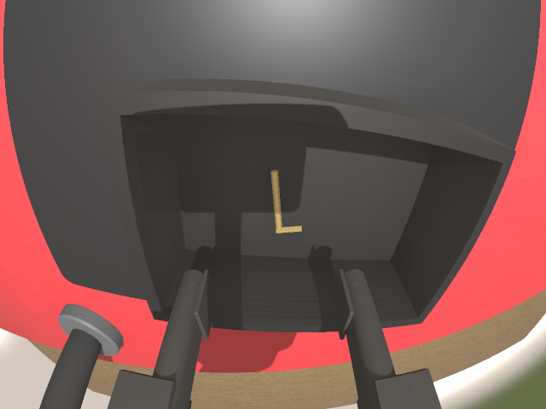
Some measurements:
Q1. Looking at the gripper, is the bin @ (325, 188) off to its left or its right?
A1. Right

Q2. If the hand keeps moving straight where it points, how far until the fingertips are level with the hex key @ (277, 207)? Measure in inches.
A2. 1.8 inches

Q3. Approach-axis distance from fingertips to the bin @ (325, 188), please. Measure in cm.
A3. 4.9 centimetres

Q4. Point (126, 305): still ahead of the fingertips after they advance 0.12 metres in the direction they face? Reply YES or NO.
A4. NO

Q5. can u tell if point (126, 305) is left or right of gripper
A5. Left

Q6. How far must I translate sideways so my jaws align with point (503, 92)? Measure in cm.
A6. 16.1 centimetres to the right

